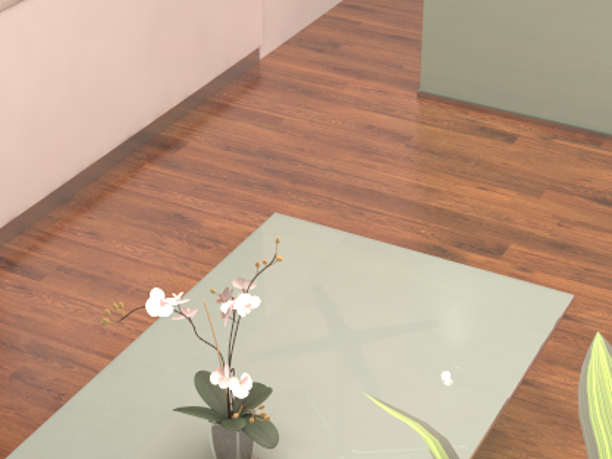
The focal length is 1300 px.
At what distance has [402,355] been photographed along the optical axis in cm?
326

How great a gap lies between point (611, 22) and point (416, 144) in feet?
3.09

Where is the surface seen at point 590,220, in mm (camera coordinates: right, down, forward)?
(1088, -34, 4892)

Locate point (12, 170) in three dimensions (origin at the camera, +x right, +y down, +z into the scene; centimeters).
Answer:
(-104, -21, 468)

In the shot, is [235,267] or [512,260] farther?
[512,260]

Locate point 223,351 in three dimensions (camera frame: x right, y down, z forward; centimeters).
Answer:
(-21, 31, 329)

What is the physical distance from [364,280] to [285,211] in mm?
1447

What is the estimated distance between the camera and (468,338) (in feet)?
10.9

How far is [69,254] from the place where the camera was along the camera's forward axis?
15.5 feet

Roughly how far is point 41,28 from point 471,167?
5.83ft

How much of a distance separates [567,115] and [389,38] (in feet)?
3.96

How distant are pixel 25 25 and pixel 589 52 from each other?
227cm

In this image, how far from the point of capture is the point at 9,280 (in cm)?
458

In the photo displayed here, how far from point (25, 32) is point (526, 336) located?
2186 mm

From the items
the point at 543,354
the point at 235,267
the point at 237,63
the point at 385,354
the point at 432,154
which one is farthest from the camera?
the point at 237,63

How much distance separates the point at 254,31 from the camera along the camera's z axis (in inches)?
236

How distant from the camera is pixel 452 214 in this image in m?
4.94

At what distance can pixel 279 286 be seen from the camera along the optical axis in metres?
3.53

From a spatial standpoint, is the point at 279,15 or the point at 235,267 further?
the point at 279,15

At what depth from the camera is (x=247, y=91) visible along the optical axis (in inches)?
231

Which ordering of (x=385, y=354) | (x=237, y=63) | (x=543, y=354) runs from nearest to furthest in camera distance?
(x=385, y=354) → (x=543, y=354) → (x=237, y=63)

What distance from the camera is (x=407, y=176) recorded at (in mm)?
5191
